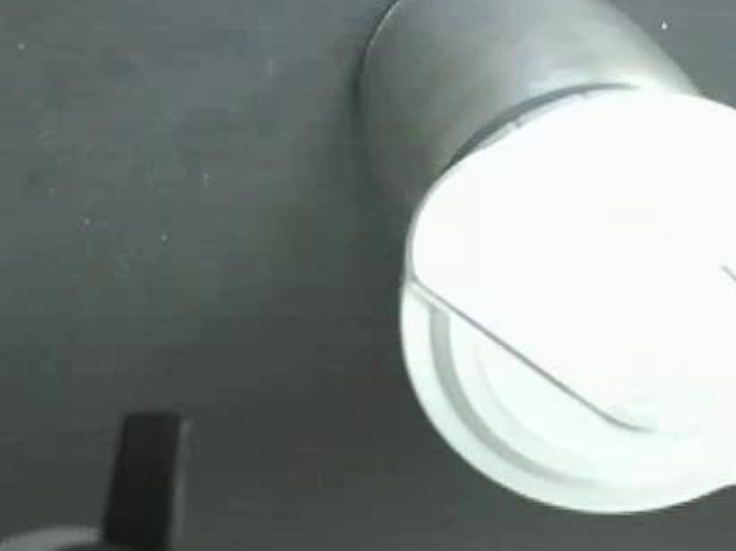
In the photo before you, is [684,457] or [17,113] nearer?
[684,457]

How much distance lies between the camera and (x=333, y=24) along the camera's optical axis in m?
0.48

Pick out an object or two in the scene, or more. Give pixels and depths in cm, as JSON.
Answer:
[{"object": "lid", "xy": [634, 262], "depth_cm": 25.3}]

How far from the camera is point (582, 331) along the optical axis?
255 mm

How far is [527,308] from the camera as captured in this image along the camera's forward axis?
254 mm

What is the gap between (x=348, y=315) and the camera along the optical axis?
20.35 inches

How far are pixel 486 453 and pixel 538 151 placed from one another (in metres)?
0.07

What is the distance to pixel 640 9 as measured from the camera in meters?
0.48

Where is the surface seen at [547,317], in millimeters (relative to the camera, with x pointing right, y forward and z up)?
(33, 254, -8)

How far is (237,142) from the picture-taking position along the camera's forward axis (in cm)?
49.3

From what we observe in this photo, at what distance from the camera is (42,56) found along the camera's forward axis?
47.9 centimetres

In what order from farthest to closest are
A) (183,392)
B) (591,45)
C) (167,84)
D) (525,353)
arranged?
(183,392)
(167,84)
(591,45)
(525,353)

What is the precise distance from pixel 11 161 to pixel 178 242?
2.77 inches

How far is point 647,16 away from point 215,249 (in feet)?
0.58

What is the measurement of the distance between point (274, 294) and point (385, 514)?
108mm

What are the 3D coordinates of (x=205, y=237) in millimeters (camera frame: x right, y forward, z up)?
(-63, 504, 15)

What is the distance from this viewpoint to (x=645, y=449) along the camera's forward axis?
27.0cm

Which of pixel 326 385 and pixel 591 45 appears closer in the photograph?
pixel 591 45
